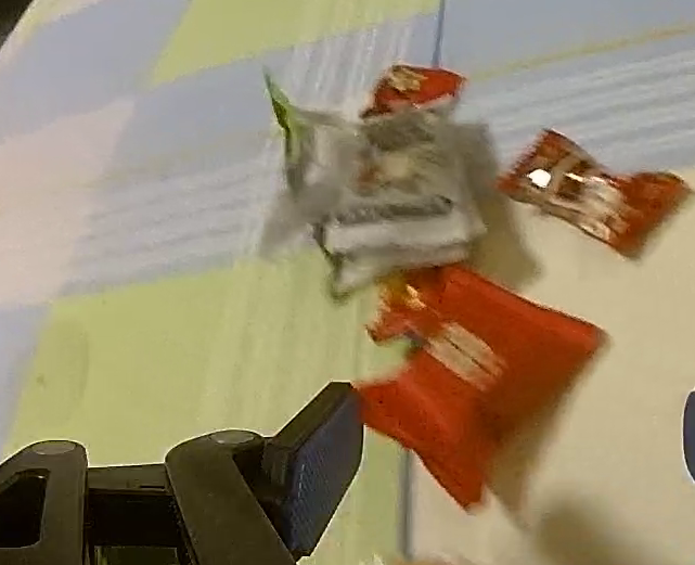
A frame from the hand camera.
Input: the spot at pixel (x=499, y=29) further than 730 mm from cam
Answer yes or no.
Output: No.
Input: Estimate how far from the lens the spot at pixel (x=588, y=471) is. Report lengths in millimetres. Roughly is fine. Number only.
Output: 201
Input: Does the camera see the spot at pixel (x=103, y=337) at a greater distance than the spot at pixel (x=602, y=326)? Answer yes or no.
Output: Yes.
